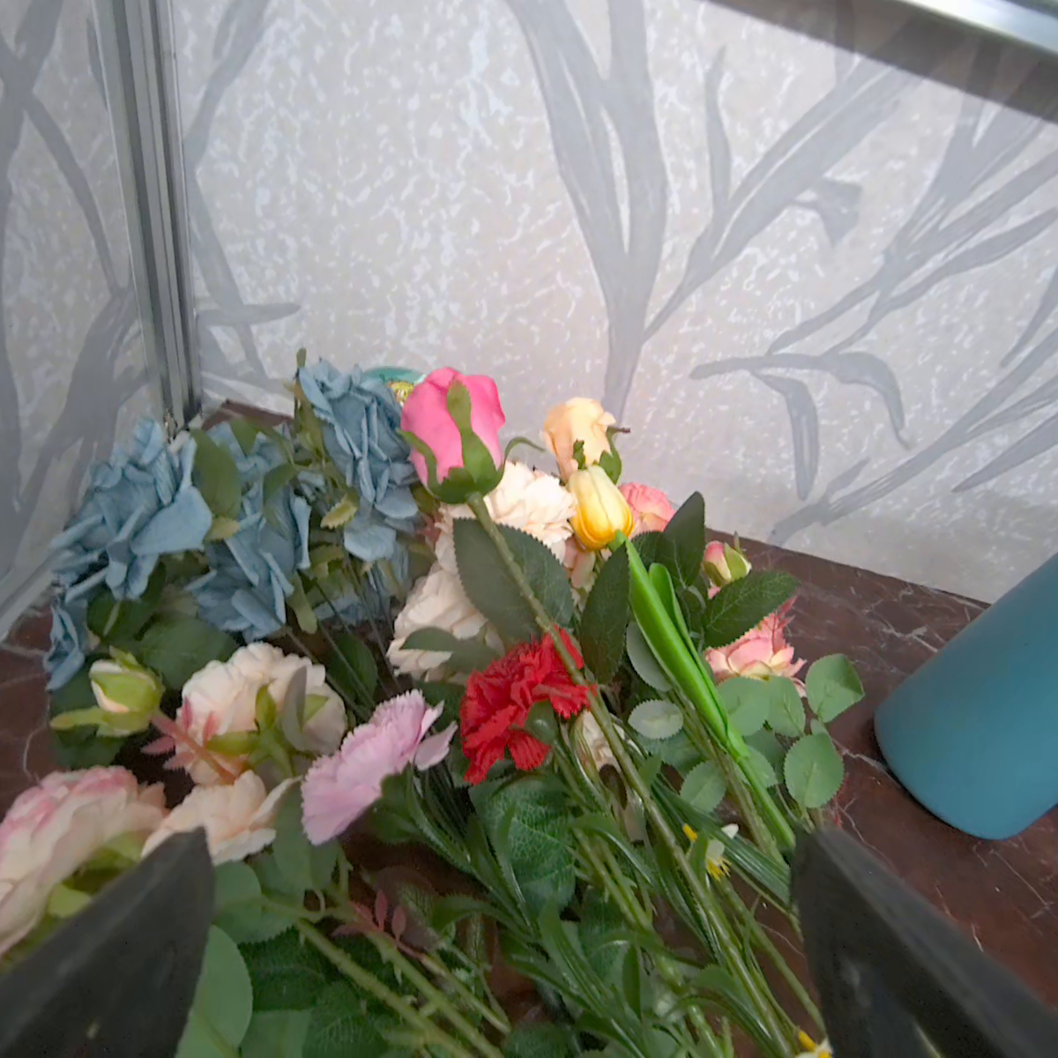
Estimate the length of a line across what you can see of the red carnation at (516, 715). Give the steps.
True span: about 5.1 cm
Opposite edges: (487, 666), (544, 761)
Span in the image = sqrt((544 - 487)^2 + (761 - 666)^2) = 111 px
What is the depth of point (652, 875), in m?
0.26
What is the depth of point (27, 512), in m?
0.42
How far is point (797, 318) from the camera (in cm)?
48.9
